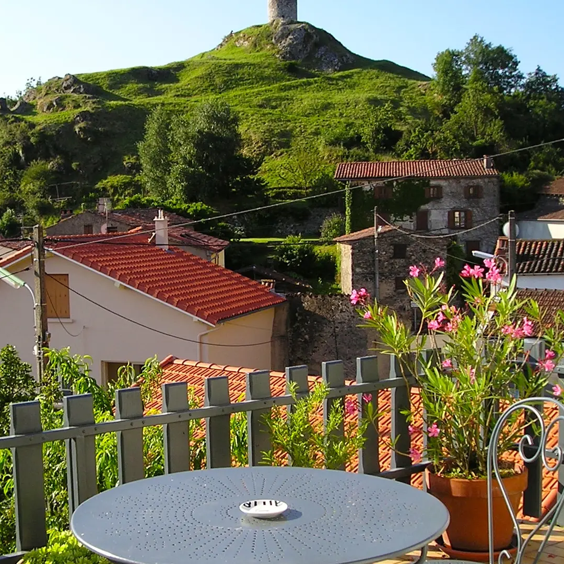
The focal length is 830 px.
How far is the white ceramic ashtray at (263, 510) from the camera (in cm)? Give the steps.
Opposite edges: (238, 507), (288, 507)
True span: about 13.0 cm
Span in the image = 288 - 238 = 50 px
Distance from the camera = focal length * true span / span in the image = 830 * 13.0 / 50 = 215.8 cm
